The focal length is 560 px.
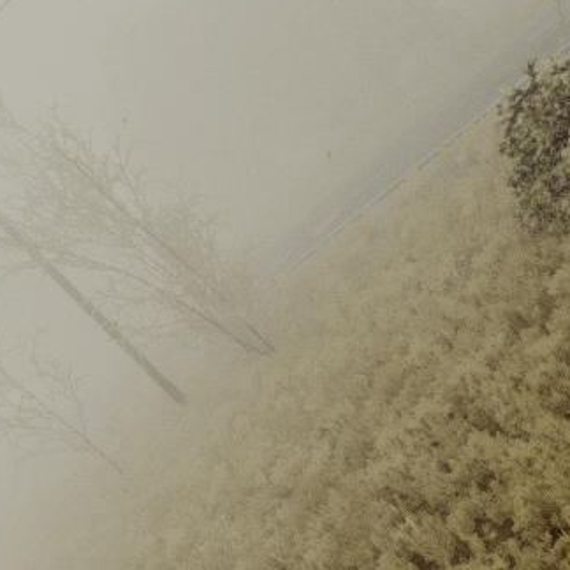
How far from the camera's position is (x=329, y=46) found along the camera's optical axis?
31689 millimetres

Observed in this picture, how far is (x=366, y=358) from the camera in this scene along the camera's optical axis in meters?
10.8

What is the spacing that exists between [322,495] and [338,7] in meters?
28.3

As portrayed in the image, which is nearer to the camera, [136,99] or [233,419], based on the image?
[233,419]

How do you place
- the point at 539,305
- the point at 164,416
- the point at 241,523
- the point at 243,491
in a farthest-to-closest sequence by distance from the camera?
the point at 164,416
the point at 243,491
the point at 241,523
the point at 539,305

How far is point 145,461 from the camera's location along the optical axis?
14762mm

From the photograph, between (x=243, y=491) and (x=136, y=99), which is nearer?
(x=243, y=491)

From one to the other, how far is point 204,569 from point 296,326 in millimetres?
5912

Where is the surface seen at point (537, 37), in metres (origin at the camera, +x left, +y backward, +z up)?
(-8.69, -18.77, 8.57)

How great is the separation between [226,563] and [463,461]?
12.8 ft

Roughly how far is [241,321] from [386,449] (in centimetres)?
720

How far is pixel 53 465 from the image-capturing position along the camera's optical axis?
2503 cm

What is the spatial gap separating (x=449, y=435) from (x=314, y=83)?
3430 cm

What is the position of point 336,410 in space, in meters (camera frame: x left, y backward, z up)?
(-0.81, -9.45, -1.94)

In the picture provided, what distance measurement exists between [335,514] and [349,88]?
3295 centimetres

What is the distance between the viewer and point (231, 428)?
13050mm

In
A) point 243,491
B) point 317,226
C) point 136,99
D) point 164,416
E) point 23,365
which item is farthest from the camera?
point 23,365

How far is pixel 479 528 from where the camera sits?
6.48m

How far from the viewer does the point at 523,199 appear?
874 cm

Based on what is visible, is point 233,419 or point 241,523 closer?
point 241,523

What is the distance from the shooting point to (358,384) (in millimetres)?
9835

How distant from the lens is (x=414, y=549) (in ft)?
21.0
